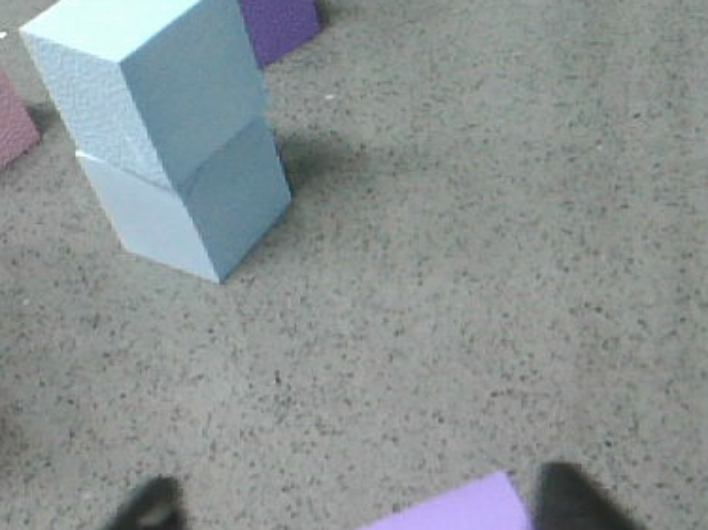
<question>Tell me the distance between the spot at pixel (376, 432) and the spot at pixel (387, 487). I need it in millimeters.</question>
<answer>Approximately 24 mm.</answer>
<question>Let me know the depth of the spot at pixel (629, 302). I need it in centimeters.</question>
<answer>Its depth is about 37 cm.</answer>
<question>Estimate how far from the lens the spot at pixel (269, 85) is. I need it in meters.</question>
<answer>0.52 m from the camera.</answer>
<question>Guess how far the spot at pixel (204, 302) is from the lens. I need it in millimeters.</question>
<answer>It's roughly 412 mm from the lens.</answer>
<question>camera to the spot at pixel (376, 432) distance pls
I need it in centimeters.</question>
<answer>It's about 35 cm away.</answer>
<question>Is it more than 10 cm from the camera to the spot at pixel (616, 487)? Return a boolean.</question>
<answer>true</answer>
